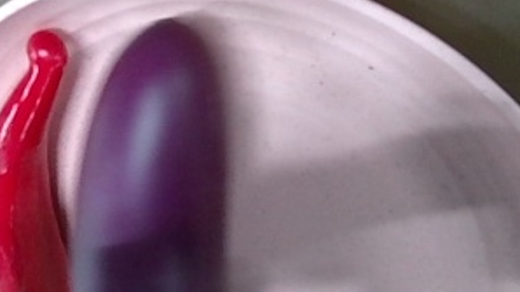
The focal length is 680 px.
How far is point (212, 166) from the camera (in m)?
0.171
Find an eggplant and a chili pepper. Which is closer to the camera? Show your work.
Eggplant: at (152, 240), depth ≈ 16.0 cm
Chili pepper: at (21, 203), depth ≈ 19.1 cm
Compare the depths: 16.0 < 19.1
Closer to the camera: eggplant
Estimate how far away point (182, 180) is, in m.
0.162
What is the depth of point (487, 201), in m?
0.161
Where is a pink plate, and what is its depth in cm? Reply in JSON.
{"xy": [459, 203], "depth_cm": 16.5}
